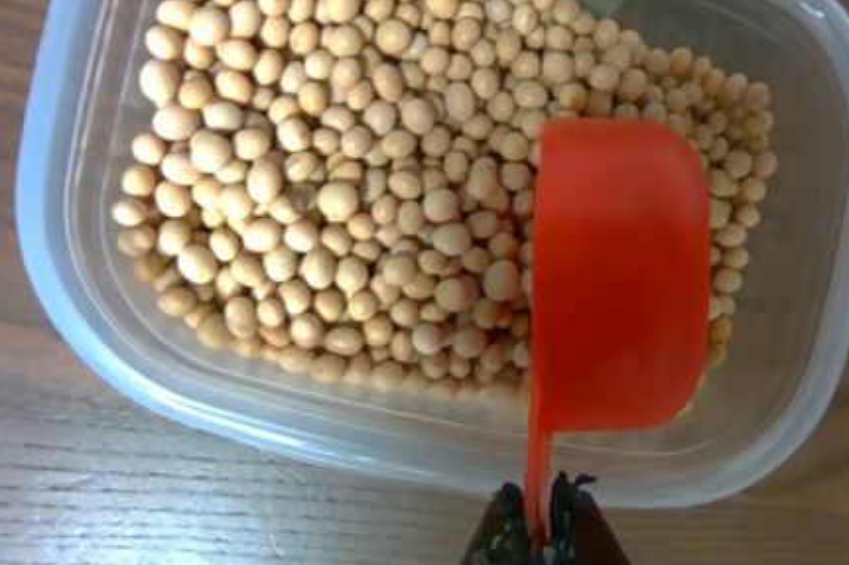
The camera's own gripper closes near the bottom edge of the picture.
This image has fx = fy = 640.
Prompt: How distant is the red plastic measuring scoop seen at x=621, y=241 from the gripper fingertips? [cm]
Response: 5.0 cm

